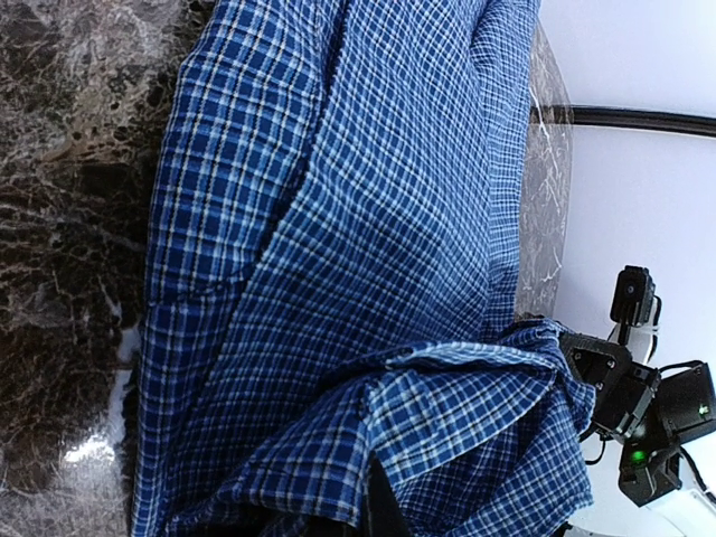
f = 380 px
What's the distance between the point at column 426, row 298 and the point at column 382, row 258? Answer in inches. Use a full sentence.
The estimated distance from the point at column 382, row 258 to the point at column 426, row 298 is 1.7 in.
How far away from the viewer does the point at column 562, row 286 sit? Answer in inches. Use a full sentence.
The depth of the point at column 562, row 286 is 26.7 in.
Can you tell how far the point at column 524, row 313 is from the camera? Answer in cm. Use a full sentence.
In this image, the depth of the point at column 524, row 313 is roughly 42.3 cm.
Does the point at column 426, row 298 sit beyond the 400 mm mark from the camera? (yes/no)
No
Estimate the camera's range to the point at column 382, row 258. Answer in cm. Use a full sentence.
The camera sees the point at column 382, row 258 at a depth of 14.8 cm.
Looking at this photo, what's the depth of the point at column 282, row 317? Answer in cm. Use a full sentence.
The estimated depth of the point at column 282, row 317 from the camera is 11.9 cm.
